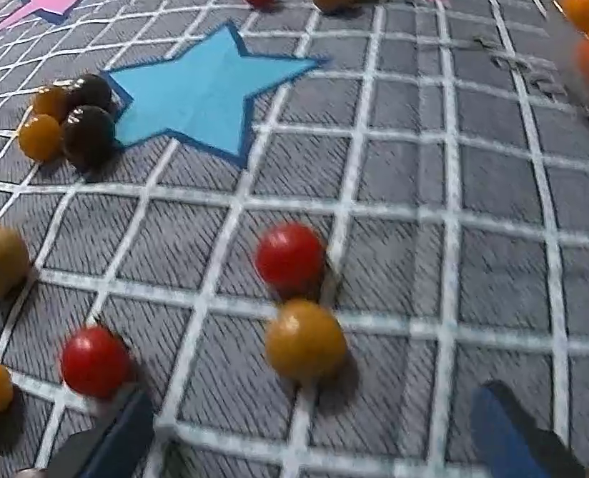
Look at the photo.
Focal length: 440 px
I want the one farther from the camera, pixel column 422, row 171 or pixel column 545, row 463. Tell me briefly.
Farther: pixel column 422, row 171
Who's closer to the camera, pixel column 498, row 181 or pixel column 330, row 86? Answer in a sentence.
Pixel column 498, row 181 is in front.
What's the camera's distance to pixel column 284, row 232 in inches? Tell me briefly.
5.3 inches, roughly.
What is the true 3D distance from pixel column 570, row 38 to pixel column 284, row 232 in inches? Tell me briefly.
Somewhere around 6.6 inches.
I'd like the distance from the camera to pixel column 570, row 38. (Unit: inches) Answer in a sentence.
Pixel column 570, row 38 sits about 6.5 inches away.
